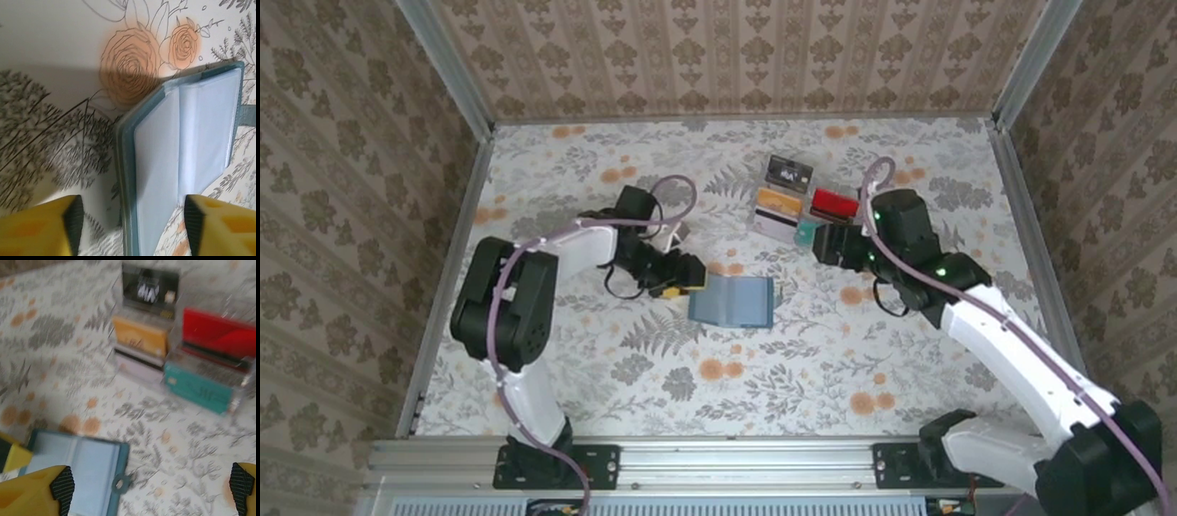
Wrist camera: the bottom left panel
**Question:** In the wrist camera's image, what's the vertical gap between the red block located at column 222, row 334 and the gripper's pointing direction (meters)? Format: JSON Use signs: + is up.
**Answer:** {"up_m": 0.033}

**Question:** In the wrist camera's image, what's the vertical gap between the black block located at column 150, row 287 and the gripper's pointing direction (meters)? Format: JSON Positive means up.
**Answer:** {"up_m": 0.076}

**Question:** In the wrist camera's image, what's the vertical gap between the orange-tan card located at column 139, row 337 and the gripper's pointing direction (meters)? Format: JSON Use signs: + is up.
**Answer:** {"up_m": 0.017}

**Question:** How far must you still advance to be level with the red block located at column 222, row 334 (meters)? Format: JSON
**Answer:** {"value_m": 0.151}

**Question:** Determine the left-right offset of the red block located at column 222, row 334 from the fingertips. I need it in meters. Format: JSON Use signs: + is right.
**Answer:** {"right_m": 0.074}

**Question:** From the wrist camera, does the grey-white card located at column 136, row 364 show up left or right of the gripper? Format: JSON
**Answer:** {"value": "left"}

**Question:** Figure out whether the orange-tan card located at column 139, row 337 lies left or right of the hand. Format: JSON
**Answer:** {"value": "left"}

